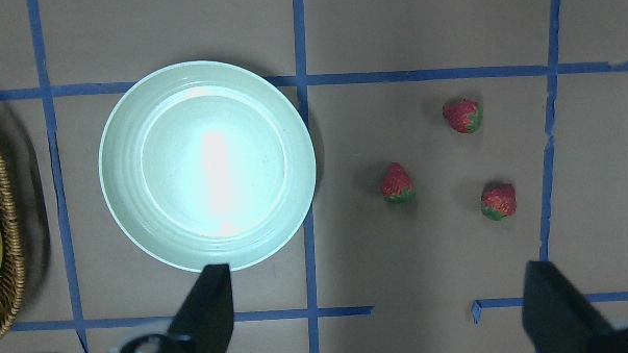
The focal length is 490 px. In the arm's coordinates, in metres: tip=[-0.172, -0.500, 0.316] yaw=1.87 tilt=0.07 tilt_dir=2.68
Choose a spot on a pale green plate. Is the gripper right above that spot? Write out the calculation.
Pale green plate: at (206, 155)
Where the gripper would land: (344, 149)
Offset right in the image ≈ -0.131 m
Offset up in the image ≈ -0.003 m
Image right, in the arm's axes = (cos(yaw), sin(yaw)) = (cos(1.87), sin(1.87)) = (-0.295, 0.956)
Image up, in the arm's axes = (-sin(yaw), cos(yaw)) = (-0.956, -0.295)
Move = offset right × image right + offset up × image up = -0.131 × (-0.295, 0.956) + (-0.003) × (-0.956, -0.295) = (0.042, -0.124) m
Goal = tip + move = (-0.172, -0.500) + (0.042, -0.124) = (-0.130, -0.624) m
Length of the move = √(0.042² + (-0.124)²) = 0.131 m
Lined up (within 0.02 m)? 0.131 ≥ 0.02, so no
